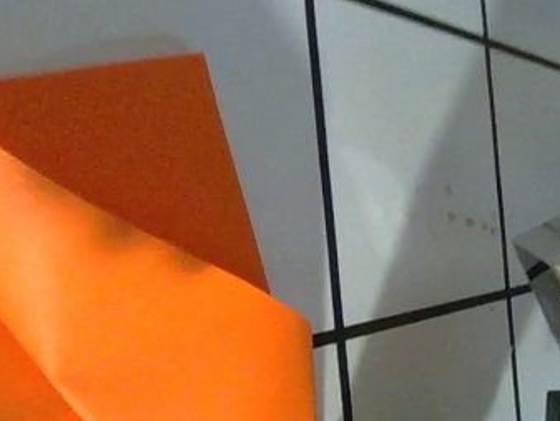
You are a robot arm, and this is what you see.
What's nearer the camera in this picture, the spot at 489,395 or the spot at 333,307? It looks like the spot at 333,307 is nearer.
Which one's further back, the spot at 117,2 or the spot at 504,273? The spot at 504,273 is deeper.
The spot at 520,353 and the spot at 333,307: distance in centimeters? The distance is about 11.3 centimetres.
